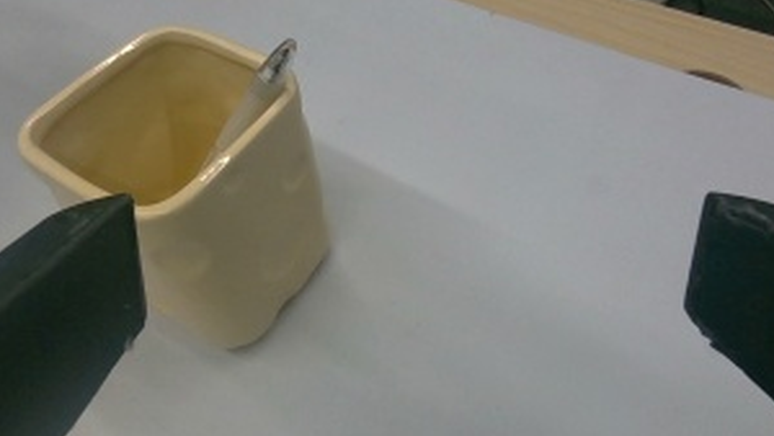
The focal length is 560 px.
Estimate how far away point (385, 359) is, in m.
0.245
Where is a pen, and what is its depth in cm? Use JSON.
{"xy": [267, 81], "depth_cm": 19.6}
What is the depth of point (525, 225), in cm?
28.3
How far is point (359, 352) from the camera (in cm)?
24.8
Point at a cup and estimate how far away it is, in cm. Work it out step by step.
Pixel: (119, 138)
Endpoints: (104, 63), (305, 281)
Span in pixels = sqrt((305 - 104)^2 + (281 - 63)^2) = 297 px
Actual span: about 12.4 cm
Distance from the camera = focal length * actual span / span in pixels = 560 * 12.4 / 297 = 23.4 cm
